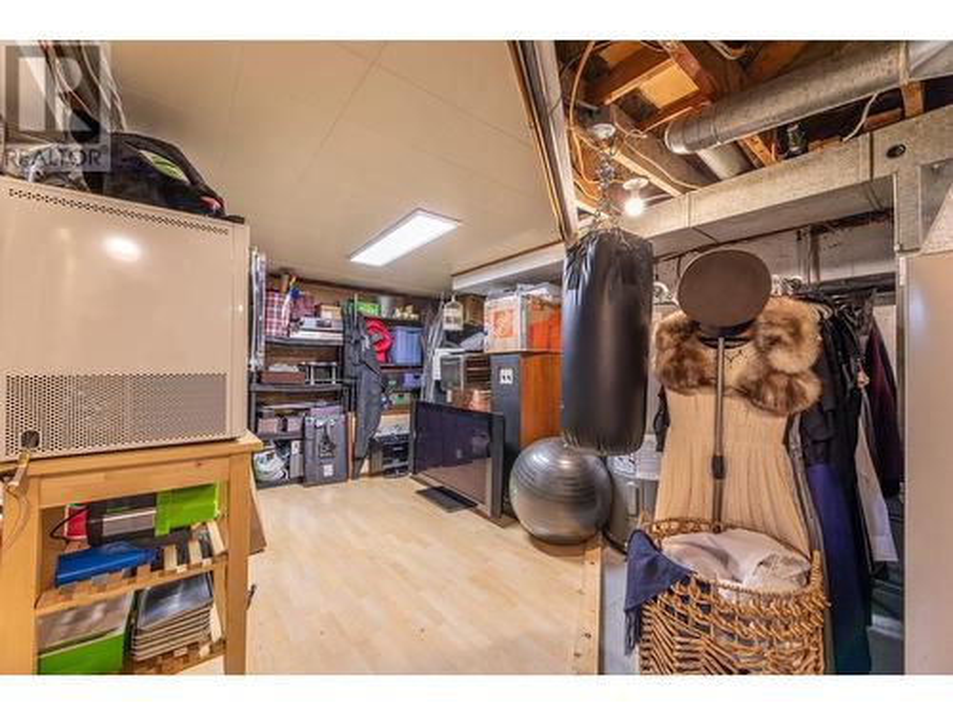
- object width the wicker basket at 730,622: 0.52 m
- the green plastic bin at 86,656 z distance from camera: 1.26 m
